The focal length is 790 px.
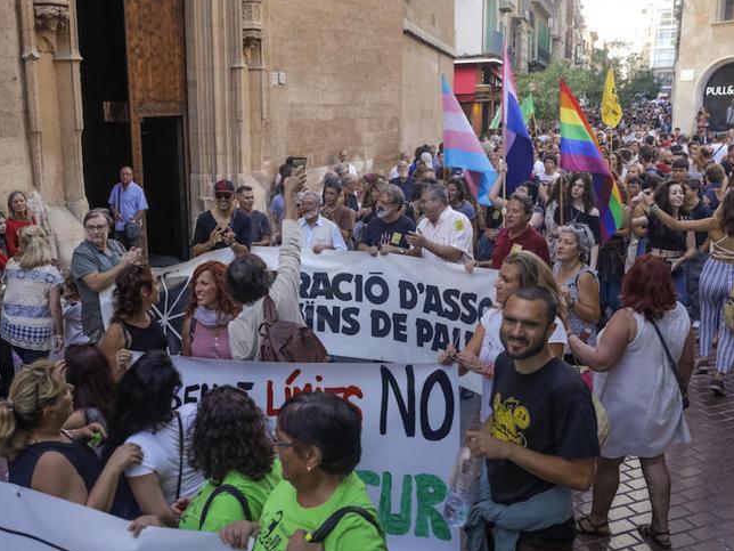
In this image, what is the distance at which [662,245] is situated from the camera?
28.7 feet

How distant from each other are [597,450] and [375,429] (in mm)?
1344

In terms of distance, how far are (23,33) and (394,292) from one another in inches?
213

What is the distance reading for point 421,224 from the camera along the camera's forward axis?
6887 millimetres

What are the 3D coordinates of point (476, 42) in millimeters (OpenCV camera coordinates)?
(5456, -11585, 39874)

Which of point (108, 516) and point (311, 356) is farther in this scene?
point (311, 356)

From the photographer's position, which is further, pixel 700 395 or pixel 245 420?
pixel 700 395

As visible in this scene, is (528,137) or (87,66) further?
(87,66)

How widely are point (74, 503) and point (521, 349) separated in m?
1.65

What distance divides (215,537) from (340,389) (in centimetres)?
144

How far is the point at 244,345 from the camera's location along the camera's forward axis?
419cm

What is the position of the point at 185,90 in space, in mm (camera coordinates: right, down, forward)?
(-2824, -2870, 12147)

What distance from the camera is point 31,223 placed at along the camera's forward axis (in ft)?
25.8

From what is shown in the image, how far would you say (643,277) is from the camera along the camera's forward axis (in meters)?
4.40

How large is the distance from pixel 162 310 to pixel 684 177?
691 centimetres

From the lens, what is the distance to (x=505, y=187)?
8414mm

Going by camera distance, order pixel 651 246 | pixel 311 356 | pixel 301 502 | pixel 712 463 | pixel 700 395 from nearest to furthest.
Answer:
pixel 301 502 → pixel 311 356 → pixel 712 463 → pixel 700 395 → pixel 651 246

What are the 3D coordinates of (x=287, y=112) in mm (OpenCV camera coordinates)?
(-1433, -2945, 14241)

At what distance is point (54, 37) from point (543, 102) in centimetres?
3001

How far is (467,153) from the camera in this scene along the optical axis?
8.60 metres

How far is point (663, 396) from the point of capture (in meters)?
4.47

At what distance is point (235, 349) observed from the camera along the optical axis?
4.20 metres

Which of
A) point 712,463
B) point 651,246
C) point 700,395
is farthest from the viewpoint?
point 651,246
